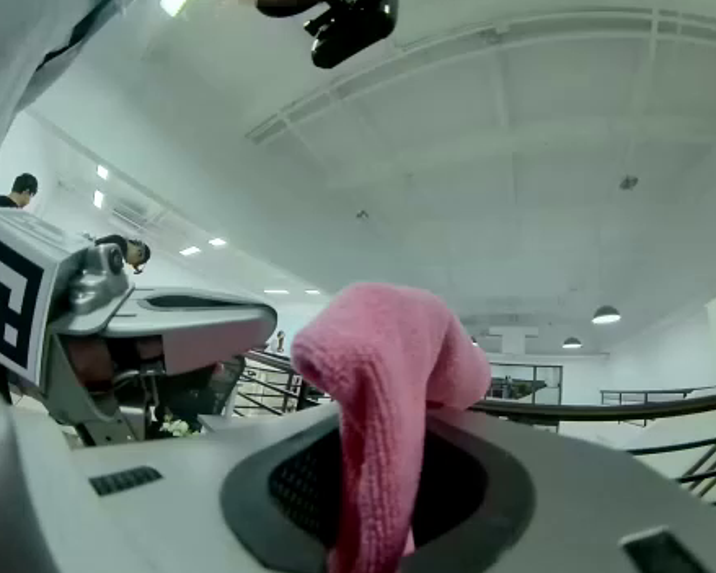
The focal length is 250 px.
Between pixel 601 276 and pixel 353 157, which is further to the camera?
pixel 601 276

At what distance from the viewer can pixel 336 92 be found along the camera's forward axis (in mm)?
1962

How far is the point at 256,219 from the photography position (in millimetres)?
3056

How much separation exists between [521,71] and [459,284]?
14.548 feet

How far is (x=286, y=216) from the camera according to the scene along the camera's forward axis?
331.3 centimetres

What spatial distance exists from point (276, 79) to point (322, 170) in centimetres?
142.3

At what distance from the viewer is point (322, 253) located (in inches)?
152.17

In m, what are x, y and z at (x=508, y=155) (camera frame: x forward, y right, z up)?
(2.265, 1.669, 1.474)

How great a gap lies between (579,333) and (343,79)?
7285 mm

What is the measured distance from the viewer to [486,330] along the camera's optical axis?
6120 mm

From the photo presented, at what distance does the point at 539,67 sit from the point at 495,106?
1.843 feet

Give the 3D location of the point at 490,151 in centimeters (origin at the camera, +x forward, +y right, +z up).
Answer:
(227.9, 144.4, 150.7)

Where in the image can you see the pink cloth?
[377,420]

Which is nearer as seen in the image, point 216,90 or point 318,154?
point 216,90

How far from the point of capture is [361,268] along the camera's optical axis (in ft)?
14.795

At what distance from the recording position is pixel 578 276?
364.7 centimetres

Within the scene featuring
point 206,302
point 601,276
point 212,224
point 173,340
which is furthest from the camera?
point 601,276

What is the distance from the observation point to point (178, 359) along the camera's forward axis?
0.125 m
